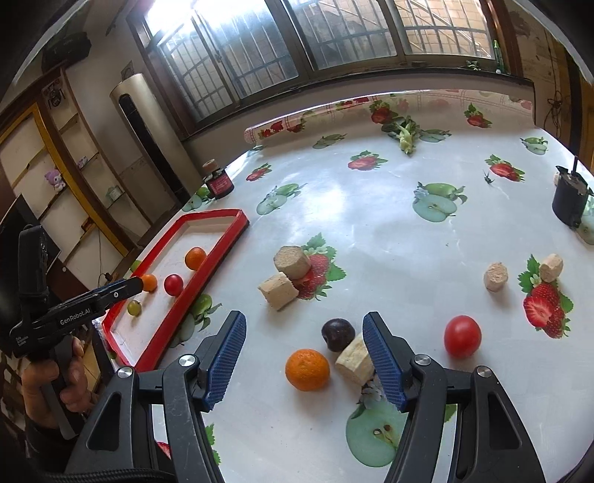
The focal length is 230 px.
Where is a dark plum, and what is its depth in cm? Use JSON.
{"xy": [338, 333], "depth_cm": 17.3}
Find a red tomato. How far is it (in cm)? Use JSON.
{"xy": [462, 336], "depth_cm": 12.8}
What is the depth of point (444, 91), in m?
0.384
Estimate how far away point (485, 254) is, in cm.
18.4
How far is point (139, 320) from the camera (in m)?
0.304
